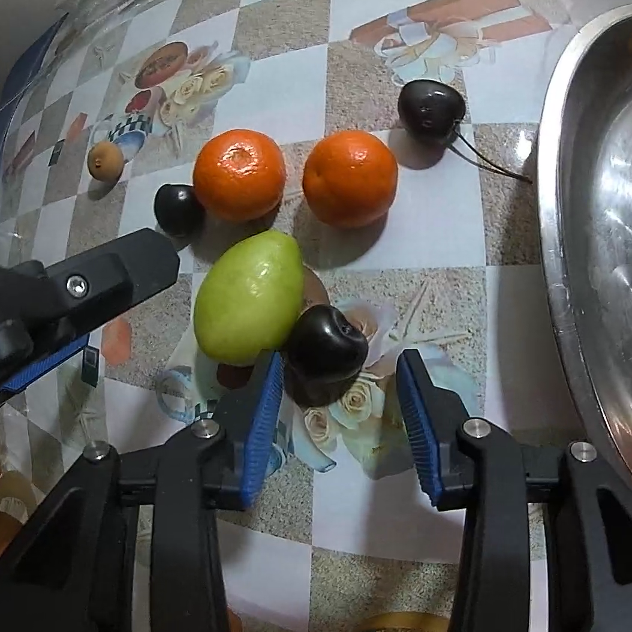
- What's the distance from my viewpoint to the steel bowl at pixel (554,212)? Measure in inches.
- 3.7 in or so.
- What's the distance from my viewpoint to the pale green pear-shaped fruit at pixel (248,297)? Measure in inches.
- 4.8 in or so.
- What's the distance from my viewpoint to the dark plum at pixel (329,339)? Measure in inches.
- 4.8 in or so.
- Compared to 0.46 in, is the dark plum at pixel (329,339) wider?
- yes
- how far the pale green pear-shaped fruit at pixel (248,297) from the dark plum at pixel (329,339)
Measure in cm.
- Approximately 3.1 cm.
